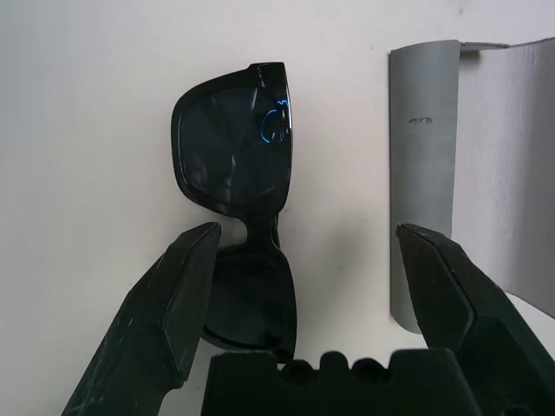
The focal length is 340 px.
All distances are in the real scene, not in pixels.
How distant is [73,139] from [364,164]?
142 mm

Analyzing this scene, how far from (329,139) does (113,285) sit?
0.425 ft

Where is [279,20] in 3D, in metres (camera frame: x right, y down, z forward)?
(0.003, -0.086, 0.156)

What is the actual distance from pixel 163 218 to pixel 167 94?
0.057m

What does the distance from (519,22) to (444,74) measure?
0.078 meters

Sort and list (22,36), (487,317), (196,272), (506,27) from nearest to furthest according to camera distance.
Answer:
1. (487,317)
2. (196,272)
3. (22,36)
4. (506,27)

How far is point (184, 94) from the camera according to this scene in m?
0.150

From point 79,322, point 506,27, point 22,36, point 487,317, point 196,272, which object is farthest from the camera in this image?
point 506,27

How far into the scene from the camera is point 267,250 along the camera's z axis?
0.162 metres

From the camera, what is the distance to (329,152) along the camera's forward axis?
0.593 ft

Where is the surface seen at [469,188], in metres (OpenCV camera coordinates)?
(0.122, -0.012, 0.213)

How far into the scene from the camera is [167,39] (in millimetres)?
145

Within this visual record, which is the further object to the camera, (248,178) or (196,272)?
(248,178)

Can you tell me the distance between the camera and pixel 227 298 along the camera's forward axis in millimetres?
168

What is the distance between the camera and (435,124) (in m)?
0.169

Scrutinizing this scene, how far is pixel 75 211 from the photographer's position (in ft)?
0.496

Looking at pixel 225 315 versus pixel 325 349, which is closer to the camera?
pixel 225 315

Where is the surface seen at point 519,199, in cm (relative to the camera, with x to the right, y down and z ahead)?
(15.7, -0.5, 21.7)

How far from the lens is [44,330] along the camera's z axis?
6.31 inches

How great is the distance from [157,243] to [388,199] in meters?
0.130

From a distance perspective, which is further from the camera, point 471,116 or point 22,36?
point 471,116

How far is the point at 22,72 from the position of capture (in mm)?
132
